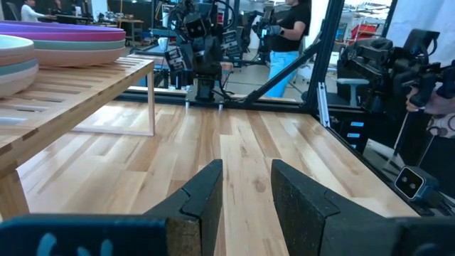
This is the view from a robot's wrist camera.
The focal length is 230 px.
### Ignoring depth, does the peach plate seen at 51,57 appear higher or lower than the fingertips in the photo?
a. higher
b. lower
a

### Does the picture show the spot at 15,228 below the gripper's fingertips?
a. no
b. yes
b

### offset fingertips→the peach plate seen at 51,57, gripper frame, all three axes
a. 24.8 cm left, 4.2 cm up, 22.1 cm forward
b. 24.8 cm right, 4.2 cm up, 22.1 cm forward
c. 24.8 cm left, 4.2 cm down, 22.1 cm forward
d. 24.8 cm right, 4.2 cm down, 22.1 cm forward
a

